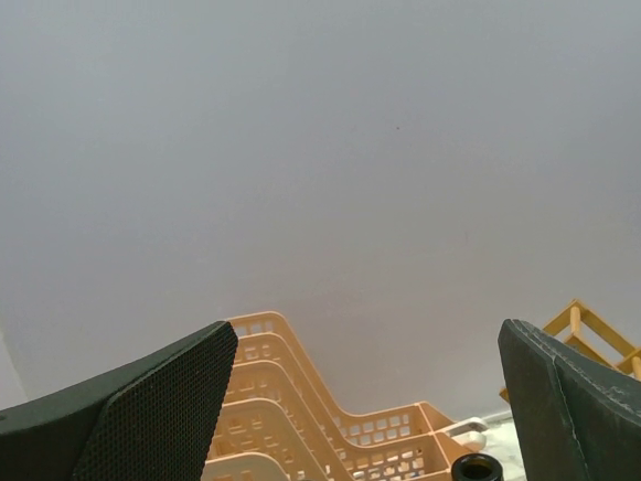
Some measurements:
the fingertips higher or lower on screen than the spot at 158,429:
Higher.
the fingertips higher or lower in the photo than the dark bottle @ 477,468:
Higher.
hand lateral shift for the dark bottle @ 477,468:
Right 6 centimetres.
